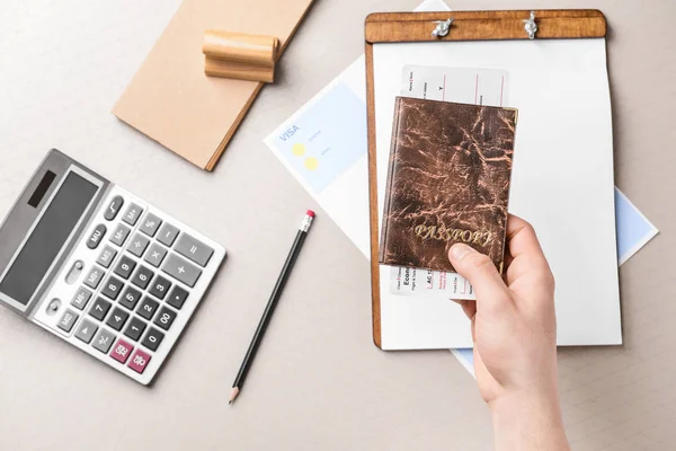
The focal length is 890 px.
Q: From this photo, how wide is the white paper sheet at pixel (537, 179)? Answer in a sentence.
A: The span of the white paper sheet at pixel (537, 179) from edge to edge is 21 centimeters.
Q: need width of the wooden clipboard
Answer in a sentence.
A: The span of the wooden clipboard from edge to edge is 20 centimeters.
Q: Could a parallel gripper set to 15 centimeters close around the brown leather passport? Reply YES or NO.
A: YES
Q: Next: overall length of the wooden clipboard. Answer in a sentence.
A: The true length of the wooden clipboard, not its pixel size, is 32 centimeters.
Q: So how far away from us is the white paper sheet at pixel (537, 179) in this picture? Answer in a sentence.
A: The z-distance from the camera to the white paper sheet at pixel (537, 179) is 79 centimeters.
